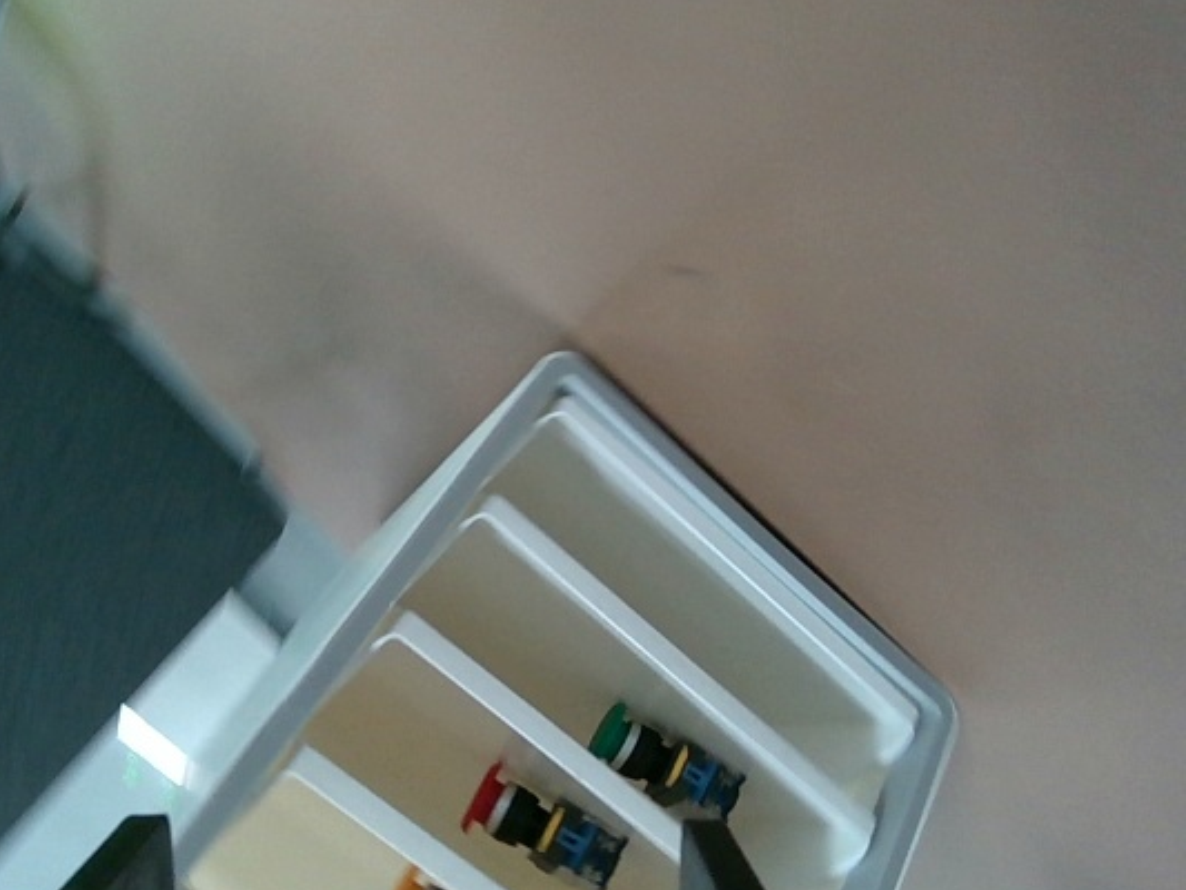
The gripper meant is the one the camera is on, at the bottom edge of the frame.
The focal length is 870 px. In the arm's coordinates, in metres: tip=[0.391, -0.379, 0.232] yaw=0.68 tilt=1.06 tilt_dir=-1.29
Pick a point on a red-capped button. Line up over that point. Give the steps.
Red-capped button: at (530, 815)
Spot straight below the gripper: (888, 190)
Error right in the picture ≈ -0.016 m
Error up in the picture ≈ -0.268 m
Picture right, in the arm's axes = (cos(yaw), sin(yaw)) = (cos(0.68), sin(0.68)) = (0.778, 0.629)
Picture up, in the arm's axes = (-sin(yaw), cos(yaw)) = (-0.629, 0.778)
Move = error right × picture right + error up × picture up = -0.016 × (0.778, 0.629) + (-0.268) × (-0.629, 0.778) = (0.156, -0.219) m
Target = tip + move = (0.391, -0.379) + (0.156, -0.219) = (0.547, -0.598) m
Length of the move = √(0.156² + (-0.219)²) = 0.269 m
Lined up already (within 0.02 m)? 0.269 ≥ 0.02, so no
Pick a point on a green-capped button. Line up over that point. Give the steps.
Green-capped button: at (653, 757)
Spot straight below the gripper: (888, 190)
Error right in the picture ≈ 0.020 m (as if seen from straight overhead; perspective puts the point's pixel left of the landing spot)
Error up in the picture ≈ -0.280 m
Picture right, in the arm's axes = (cos(yaw), sin(yaw)) = (cos(0.68), sin(0.68)) = (0.778, 0.629)
Picture up, in the arm's axes = (-sin(yaw), cos(yaw)) = (-0.629, 0.778)
Move = error right × picture right + error up × picture up = 0.020 × (0.778, 0.629) + (-0.280) × (-0.629, 0.778) = (0.192, -0.205) m
Target = tip + move = (0.391, -0.379) + (0.192, -0.205) = (0.583, -0.584) m
Length of the move = √(0.192² + (-0.205)²) = 0.281 m
Lined up already (within 0.02 m)? 0.281 ≥ 0.02, so no
